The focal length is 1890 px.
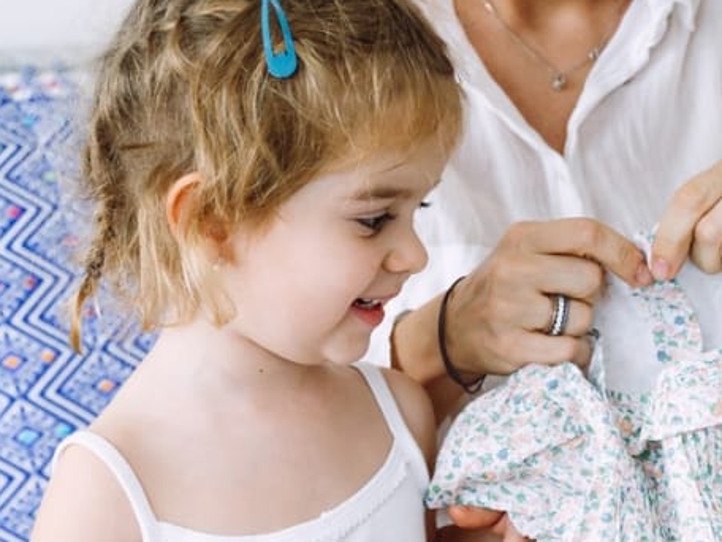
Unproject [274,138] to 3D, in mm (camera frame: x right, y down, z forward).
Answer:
(-47, -73, 1045)

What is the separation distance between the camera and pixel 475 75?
134cm

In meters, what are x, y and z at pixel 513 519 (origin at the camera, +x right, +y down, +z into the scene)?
(0.09, 0.15, 1.11)

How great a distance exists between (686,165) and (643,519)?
0.40 m

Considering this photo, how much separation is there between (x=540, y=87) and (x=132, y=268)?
1.32 ft

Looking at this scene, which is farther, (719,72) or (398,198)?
(719,72)

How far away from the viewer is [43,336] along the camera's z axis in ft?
4.70

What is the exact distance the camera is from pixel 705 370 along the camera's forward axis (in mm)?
1088

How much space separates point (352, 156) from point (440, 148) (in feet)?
0.22

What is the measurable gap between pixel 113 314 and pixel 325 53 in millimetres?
394

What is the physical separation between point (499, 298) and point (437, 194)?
226 millimetres

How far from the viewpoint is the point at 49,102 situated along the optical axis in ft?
4.95

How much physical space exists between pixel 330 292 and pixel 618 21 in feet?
1.50

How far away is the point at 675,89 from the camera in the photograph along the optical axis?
1400 mm

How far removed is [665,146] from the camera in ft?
4.59

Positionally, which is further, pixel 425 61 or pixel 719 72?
pixel 719 72

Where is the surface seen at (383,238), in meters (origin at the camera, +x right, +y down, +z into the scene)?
(0.01, -0.02, 1.09)

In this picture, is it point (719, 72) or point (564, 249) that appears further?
point (719, 72)

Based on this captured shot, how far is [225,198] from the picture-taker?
3.43 ft

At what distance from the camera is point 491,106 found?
133 cm

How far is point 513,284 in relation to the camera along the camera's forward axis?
113cm
